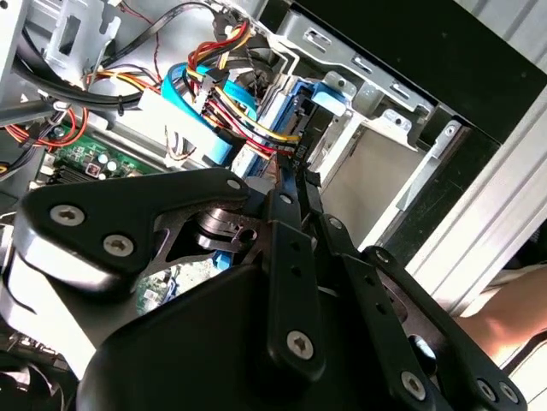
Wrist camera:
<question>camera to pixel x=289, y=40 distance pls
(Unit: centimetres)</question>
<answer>14.7 centimetres</answer>
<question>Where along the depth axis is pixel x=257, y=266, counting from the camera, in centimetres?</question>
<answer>9.0 centimetres</answer>
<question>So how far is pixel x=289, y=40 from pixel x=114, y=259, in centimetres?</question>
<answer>12.2 centimetres</answer>
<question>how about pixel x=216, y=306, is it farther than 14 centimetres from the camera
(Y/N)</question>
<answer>N</answer>
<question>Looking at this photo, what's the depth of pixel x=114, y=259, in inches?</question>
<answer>2.6 inches</answer>
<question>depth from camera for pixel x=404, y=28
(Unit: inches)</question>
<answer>5.6 inches</answer>
